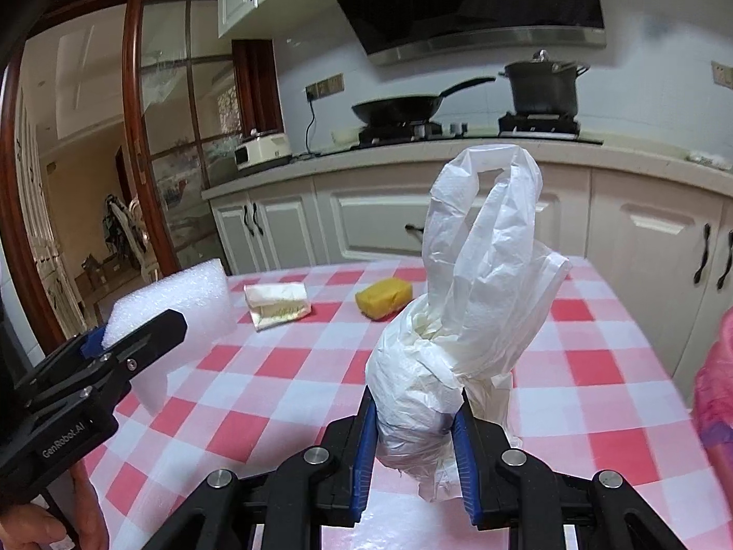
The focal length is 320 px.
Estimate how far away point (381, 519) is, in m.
0.190
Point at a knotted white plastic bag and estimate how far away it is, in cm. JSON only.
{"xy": [463, 308], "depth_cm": 9.8}
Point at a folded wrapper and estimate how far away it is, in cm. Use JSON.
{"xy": [279, 298], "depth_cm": 41.5}
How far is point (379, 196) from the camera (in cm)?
77.5
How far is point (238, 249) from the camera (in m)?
1.265
